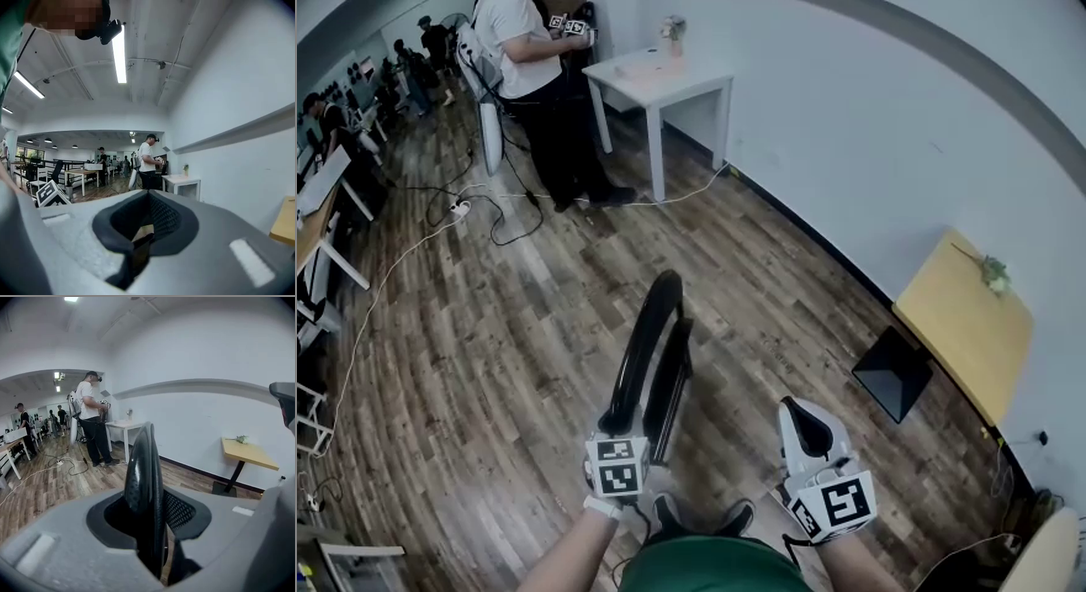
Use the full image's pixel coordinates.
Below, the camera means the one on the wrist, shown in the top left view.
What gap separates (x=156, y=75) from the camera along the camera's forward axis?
6.529 ft

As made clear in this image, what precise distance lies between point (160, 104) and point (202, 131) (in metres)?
2.170

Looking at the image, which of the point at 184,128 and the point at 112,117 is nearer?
the point at 184,128

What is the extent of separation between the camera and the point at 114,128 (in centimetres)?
280.7

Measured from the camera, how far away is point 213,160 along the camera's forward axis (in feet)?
4.184

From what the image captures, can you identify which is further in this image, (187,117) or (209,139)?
(187,117)

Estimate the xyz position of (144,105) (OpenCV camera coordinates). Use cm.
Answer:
(-12.2, -159.9, 307.4)

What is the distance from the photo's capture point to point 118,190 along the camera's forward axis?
3.064m

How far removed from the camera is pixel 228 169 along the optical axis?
3.147 feet

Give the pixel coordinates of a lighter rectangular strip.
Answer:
[250, 262]

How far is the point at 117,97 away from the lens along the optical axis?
298.3cm

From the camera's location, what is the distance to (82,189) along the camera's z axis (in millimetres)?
2235

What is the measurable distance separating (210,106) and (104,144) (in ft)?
19.107

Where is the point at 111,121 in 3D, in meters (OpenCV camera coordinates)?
(-1.233, -0.891, 2.831)

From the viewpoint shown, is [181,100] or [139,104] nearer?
[181,100]

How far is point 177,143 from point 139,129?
1.335 metres

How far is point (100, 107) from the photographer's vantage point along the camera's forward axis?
2.842 m

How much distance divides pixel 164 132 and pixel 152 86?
5.242 ft
